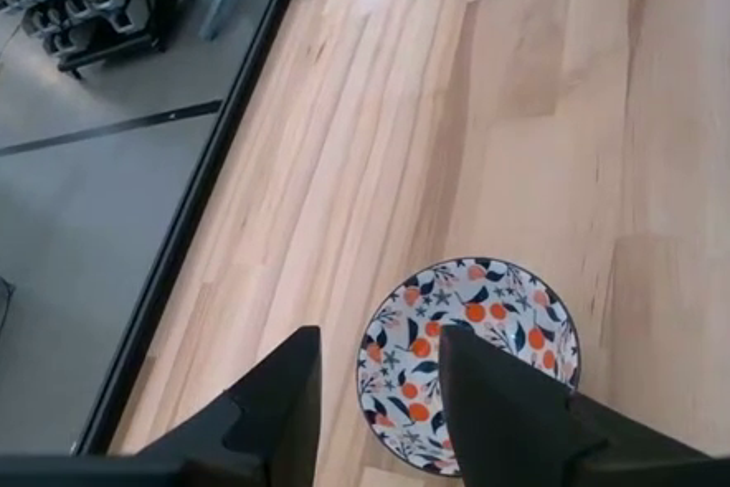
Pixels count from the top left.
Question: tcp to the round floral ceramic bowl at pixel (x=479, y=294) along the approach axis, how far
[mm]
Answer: 197 millimetres.

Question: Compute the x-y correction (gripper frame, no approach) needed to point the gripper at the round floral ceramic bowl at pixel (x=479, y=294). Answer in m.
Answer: Right 0.076 metres, down 0.072 metres.

